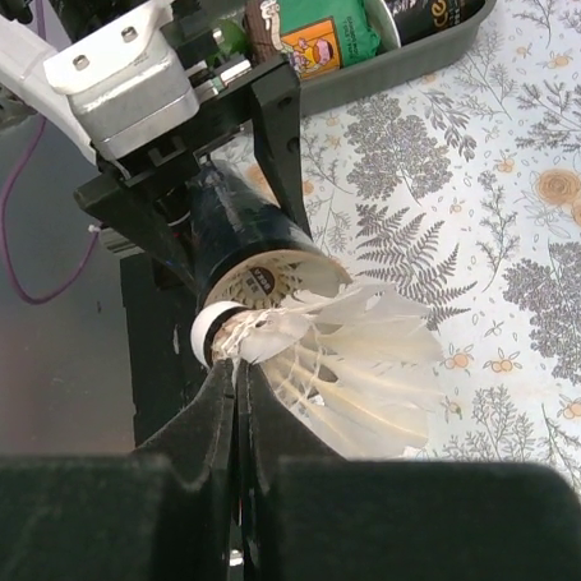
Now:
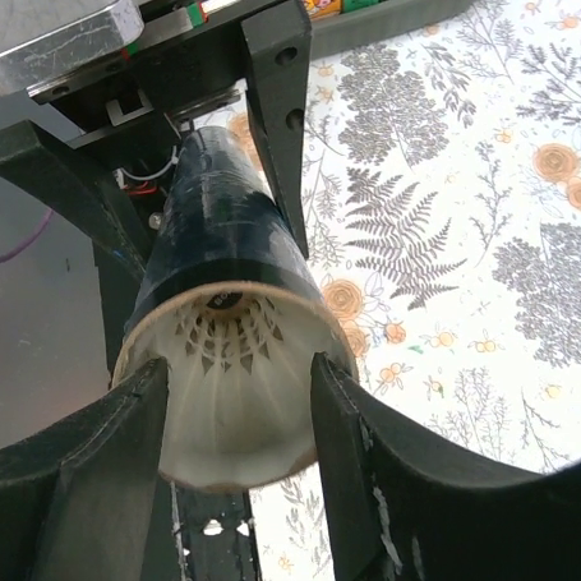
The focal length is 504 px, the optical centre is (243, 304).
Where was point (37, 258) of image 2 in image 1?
[72, 302]
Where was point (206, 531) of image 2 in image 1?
[232, 562]
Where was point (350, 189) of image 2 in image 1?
[359, 224]
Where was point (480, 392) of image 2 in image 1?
[500, 412]
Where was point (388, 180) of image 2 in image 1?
[396, 213]
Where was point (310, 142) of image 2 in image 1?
[321, 184]
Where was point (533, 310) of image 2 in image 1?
[547, 328]
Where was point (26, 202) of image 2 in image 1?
[63, 253]
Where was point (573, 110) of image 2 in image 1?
[572, 138]
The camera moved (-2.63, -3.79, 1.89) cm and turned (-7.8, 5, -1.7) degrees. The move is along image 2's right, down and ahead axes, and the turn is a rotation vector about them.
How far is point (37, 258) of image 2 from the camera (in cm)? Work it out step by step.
Match in image 1: (72, 302)
Lens distortion: small
With the camera's turn undone = (72, 302) rotated by (7.8, -5, 1.7) degrees = (20, 226)
Parallax in y = 226 - 258 = -32 px
Pixels from centre = 226 - 304 = -78 px
Depth = (focal length * move down - pixels from centre * move ahead) / parallax = (504 * (-3.79) - (-78) * 1.89) / (-32) = (-1910.16 - (-147.42)) / (-32) = -1762.74 / (-32) = 55.1 cm
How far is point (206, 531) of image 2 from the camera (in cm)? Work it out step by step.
Match in image 1: (232, 562)
Lens distortion: small
With the camera's turn undone = (232, 562) rotated by (7.8, -5, 1.7) degrees = (183, 481)
Parallax in y = 481 - 531 = -50 px
Pixels from centre = 481 - 304 = 177 px
Depth = (focal length * move down - pixels from centre * move ahead) / parallax = (504 * (-3.79) - 177 * 1.89) / (-50) = (-1910.16 - 334.53) / (-50) = -2244.69 / (-50) = 44.9 cm
